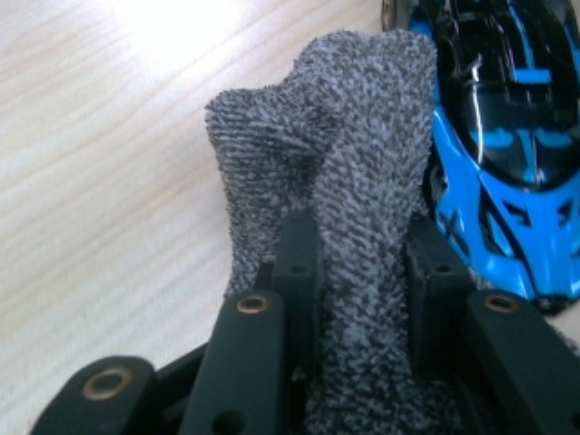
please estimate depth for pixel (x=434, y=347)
Around 70 mm.

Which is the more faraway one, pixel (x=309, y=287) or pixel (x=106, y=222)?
pixel (x=106, y=222)

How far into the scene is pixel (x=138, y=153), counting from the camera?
It's about 148 mm away.

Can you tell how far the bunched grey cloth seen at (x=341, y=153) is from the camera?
Around 80 mm.

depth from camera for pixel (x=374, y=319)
72 mm or so.

